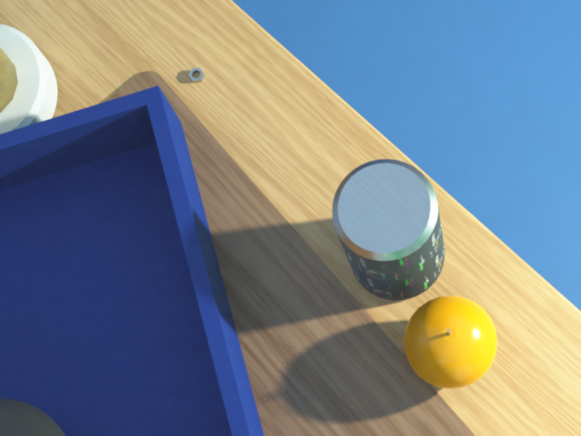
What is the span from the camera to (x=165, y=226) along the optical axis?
1075 mm

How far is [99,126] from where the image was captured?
3.407 ft

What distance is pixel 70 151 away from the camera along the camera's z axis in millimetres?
1066

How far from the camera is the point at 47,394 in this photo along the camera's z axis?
1053 mm

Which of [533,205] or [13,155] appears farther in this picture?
[533,205]

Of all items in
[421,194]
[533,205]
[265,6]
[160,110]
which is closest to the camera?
[421,194]

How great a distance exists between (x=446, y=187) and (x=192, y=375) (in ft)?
2.41

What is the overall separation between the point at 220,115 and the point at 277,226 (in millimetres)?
95

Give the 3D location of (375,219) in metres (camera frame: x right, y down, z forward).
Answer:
(0.053, 0.001, 0.934)

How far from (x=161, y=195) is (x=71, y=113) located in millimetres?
95

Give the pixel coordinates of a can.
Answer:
(390, 228)

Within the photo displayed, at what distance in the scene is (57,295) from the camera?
107.2cm

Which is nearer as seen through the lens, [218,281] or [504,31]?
[218,281]

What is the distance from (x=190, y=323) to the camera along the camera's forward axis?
1053 mm

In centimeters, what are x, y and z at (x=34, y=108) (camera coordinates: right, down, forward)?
(-18.4, -7.8, 108.2)

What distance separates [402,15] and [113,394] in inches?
33.82

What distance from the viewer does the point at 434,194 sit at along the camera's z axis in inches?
36.87

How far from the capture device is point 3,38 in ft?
3.61
